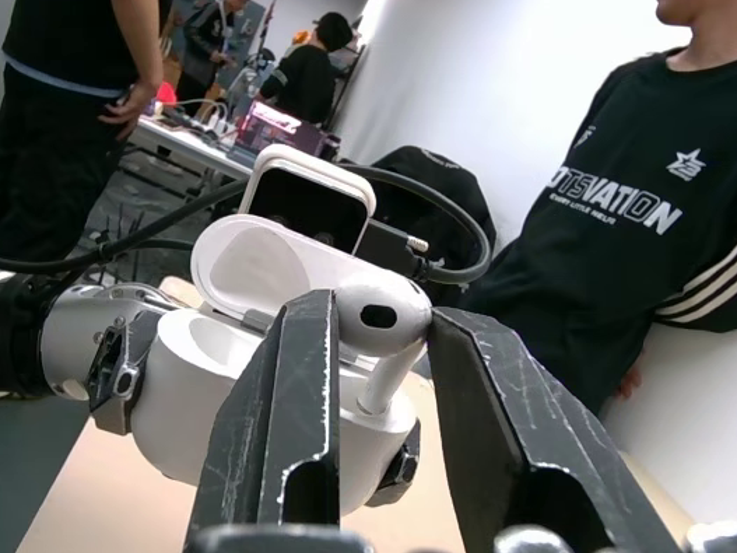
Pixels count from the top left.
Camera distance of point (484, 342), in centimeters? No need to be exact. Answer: ~8 centimetres
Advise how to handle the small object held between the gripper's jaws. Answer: Grip it gently and keep it steady, because it is small, smooth and could slip or be damaged if squeezed too hard.
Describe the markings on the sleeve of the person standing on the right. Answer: The sleeve has light-coloured stripes running across the dark fabric.
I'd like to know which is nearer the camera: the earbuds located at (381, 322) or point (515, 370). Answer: point (515, 370)
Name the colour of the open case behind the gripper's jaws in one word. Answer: White
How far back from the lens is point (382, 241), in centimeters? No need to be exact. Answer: ~21 centimetres
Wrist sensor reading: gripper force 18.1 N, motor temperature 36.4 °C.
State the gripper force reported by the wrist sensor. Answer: The gripper force is 18.1 N.
